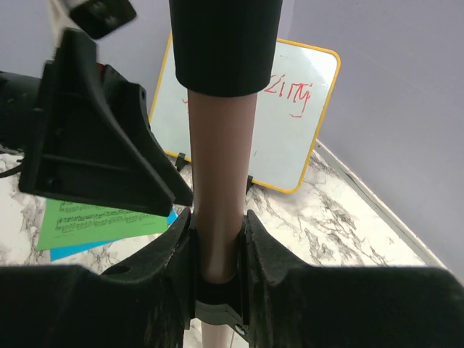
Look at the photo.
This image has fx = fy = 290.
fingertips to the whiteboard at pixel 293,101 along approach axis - 14.7 in
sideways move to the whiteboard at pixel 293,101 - right by 4.8 in
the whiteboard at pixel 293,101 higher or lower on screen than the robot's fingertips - higher
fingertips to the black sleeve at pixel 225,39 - 3.9 in
